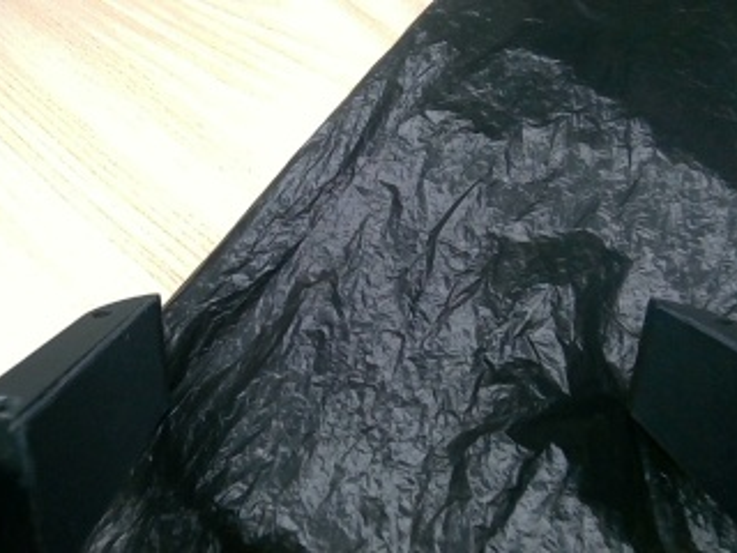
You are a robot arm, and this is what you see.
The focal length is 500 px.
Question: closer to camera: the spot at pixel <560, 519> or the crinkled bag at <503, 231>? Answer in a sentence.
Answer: For the spot at pixel <560, 519> versus the crinkled bag at <503, 231>, closer to the camera is the spot at pixel <560, 519>.

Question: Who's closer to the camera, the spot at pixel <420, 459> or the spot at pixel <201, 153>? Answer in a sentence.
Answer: Looking at the spot at pixel <420, 459> and the spot at pixel <201, 153>, what sits nearer the lens is the spot at pixel <420, 459>.

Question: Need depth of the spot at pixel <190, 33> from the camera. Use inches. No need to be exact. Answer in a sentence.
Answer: The z-distance from the camera to the spot at pixel <190, 33> is 6 in.

